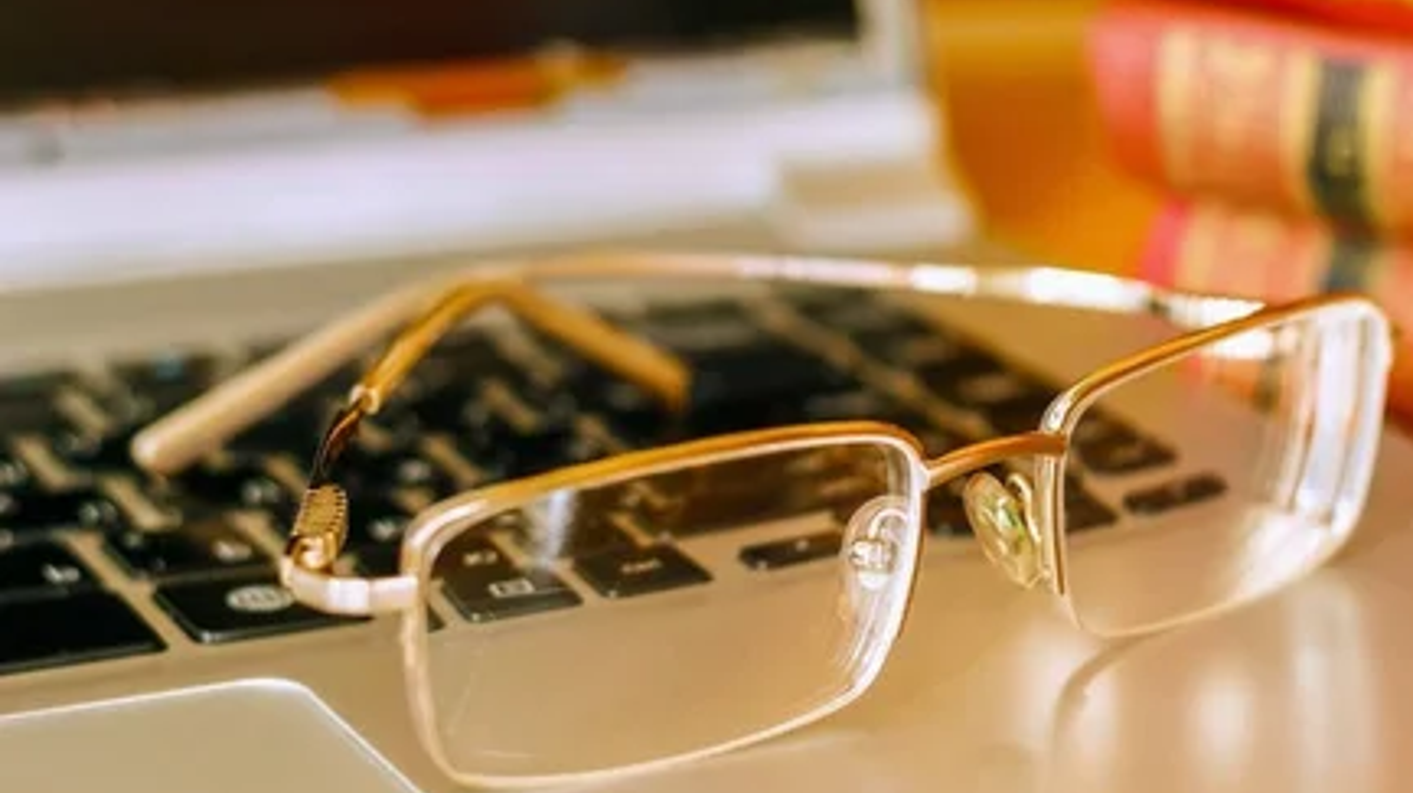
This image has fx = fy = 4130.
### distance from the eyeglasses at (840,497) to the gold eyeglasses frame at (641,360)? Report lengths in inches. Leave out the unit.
3.7

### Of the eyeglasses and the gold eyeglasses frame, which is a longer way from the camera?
gold eyeglasses frame

